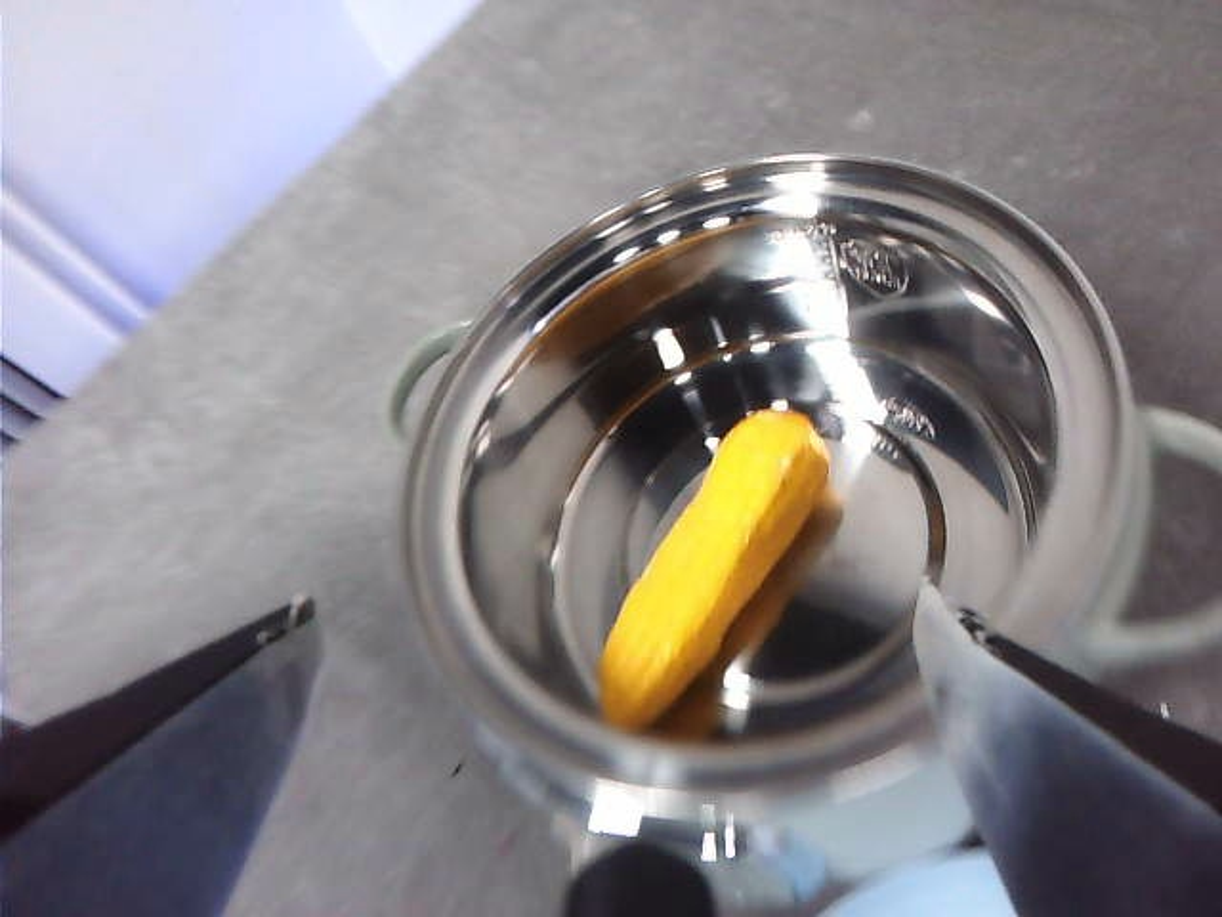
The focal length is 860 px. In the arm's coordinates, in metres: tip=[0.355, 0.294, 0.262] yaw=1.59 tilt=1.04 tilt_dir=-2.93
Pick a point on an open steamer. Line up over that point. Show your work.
Open steamer: at (1070, 381)
Where the gripper would land: (754, 807)
Gap right in the image ≈ 0.103 m
Gap up in the image ≈ 0.109 m
Image right, in the arm's axes = (cos(yaw), sin(yaw)) = (cos(1.59), sin(1.59)) = (-0.019, 1.000)
Image up, in the arm's axes = (-sin(yaw), cos(yaw)) = (-1.000, -0.019)
Move = gap right × image right + gap up × image up = 0.103 × (-0.019, 1.000) + 0.109 × (-1.000, -0.019) = (-0.111, 0.101) m
Goal = tip + move = (0.355, 0.294) + (-0.111, 0.101) = (0.244, 0.395) m
Length of the move = √((-0.111)² + 0.101²) = 0.150 m
Lined up before moving (within 0.02 m)? 0.150 ≥ 0.02, so no
